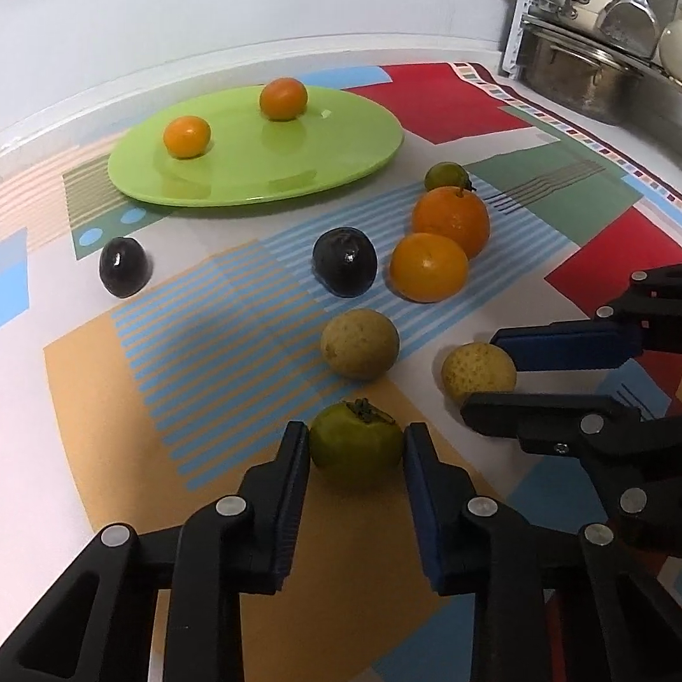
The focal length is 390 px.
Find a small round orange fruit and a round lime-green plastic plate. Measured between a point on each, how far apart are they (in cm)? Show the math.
Small round orange fruit: at (429, 265), depth ≈ 16.0 cm
Round lime-green plastic plate: at (256, 158), depth ≈ 24.7 cm
Gap across the image ≈ 13.7 cm
Depth gap = 24.7 - 16.0 = 8.7 cm
Total distance = √(gap across the image² + depth gap²) = √(13.7² + 8.7²) = 16.2 cm
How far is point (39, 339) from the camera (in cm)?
14.7
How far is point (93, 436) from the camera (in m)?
0.123
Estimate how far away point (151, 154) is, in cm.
23.3
